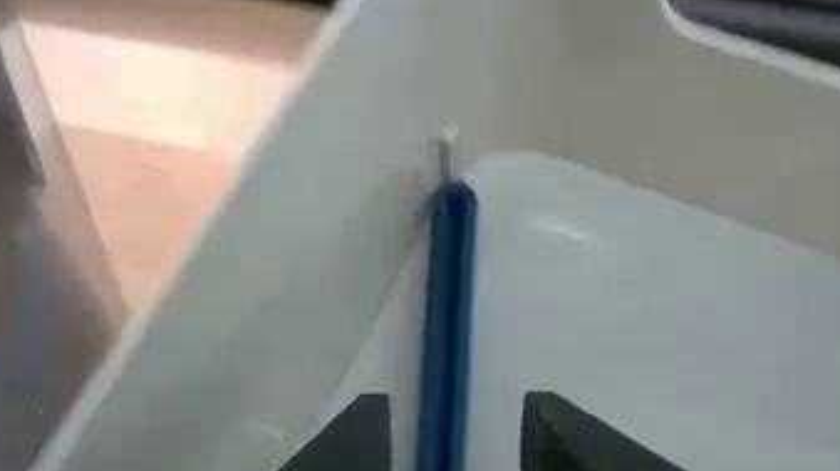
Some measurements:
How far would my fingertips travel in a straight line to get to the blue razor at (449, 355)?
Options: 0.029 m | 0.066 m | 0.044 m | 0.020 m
0.066 m
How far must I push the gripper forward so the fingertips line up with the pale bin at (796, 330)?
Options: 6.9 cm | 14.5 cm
6.9 cm
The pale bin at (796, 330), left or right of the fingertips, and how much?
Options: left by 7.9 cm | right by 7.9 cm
right by 7.9 cm
